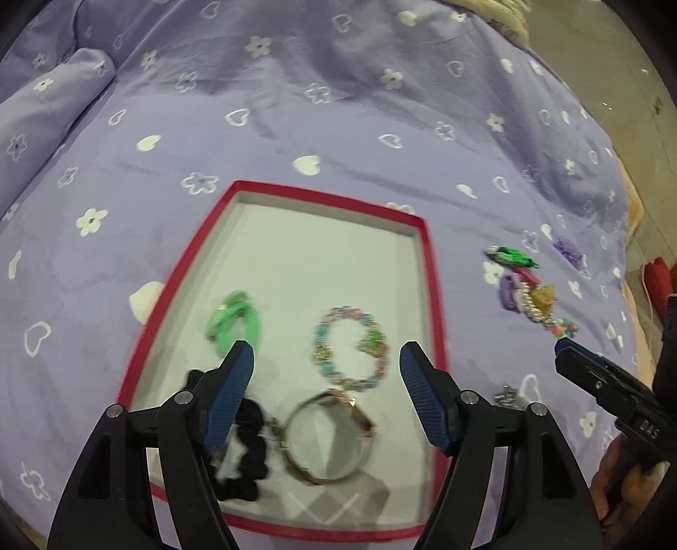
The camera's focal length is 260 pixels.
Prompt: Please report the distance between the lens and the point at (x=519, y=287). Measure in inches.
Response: 10.2 in

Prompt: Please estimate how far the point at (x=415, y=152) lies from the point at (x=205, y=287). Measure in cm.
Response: 35.7 cm

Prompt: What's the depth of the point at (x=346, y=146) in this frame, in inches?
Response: 13.6 in

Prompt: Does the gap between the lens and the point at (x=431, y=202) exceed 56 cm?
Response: no

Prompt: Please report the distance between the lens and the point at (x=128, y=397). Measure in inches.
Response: 4.8 in

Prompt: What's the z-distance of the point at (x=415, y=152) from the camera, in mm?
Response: 364 mm

